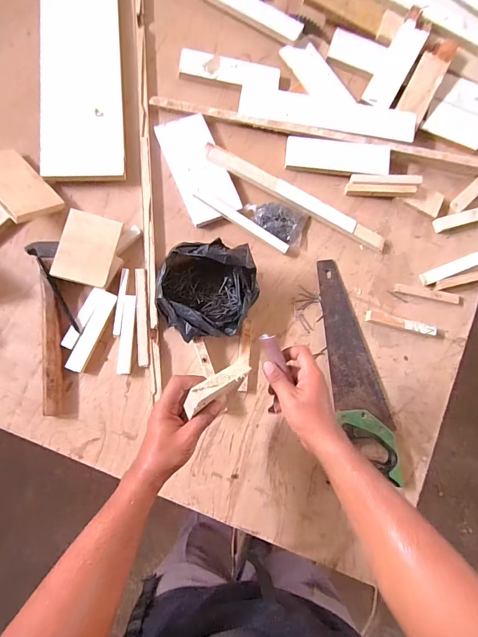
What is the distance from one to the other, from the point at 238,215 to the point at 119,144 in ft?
0.87

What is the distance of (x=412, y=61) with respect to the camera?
745 mm

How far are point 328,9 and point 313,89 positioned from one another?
17.8 cm

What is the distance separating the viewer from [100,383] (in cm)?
62.3

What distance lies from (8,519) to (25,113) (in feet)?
4.19

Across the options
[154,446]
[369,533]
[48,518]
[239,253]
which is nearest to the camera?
[369,533]

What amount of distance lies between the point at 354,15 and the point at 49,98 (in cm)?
65.7

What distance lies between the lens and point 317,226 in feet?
2.35

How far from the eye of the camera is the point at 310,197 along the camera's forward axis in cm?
69.4

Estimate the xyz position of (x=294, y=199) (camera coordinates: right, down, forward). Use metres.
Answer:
(0.110, -0.237, 0.699)

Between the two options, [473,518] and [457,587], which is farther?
[473,518]

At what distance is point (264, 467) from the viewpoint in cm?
63.7

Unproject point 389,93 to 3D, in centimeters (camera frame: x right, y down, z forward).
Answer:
(32.0, -47.8, 74.3)

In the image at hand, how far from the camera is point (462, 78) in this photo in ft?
2.51

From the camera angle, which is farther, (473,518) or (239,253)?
(473,518)

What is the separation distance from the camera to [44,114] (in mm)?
643

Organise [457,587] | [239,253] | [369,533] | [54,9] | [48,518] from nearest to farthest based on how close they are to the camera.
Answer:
[457,587]
[369,533]
[239,253]
[54,9]
[48,518]

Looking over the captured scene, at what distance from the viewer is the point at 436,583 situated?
338 mm

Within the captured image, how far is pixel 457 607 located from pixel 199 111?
0.83 metres

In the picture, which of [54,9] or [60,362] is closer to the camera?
[60,362]

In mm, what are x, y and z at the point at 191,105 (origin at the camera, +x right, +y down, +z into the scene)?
(-94, -429, 703)

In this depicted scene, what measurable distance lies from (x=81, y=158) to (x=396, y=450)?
79.0 centimetres

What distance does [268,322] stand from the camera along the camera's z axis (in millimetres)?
683
